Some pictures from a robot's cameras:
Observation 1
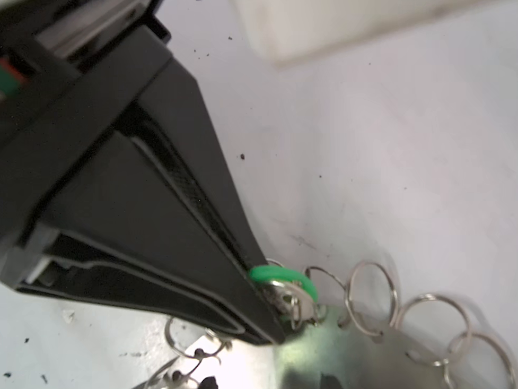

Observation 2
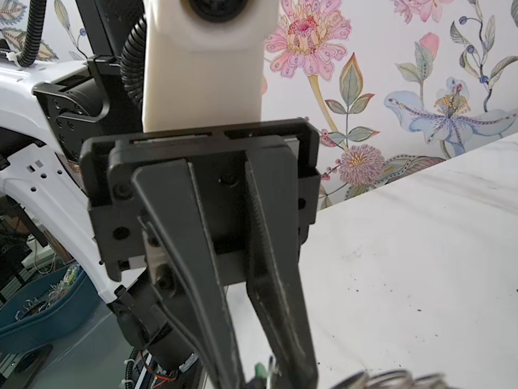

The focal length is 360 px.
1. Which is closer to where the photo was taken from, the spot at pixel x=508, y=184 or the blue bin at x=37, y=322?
spot at pixel x=508, y=184
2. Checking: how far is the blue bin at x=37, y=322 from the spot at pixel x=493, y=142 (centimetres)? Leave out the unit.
95.1
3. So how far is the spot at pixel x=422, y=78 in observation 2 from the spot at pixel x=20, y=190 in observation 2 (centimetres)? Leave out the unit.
63.6
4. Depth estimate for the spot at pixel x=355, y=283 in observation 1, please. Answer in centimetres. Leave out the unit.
13.1
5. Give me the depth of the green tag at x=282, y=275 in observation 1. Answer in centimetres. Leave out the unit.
9.9
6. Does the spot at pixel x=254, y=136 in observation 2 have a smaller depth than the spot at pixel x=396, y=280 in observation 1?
no
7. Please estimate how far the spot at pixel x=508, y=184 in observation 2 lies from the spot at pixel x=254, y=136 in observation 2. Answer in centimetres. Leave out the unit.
50.0
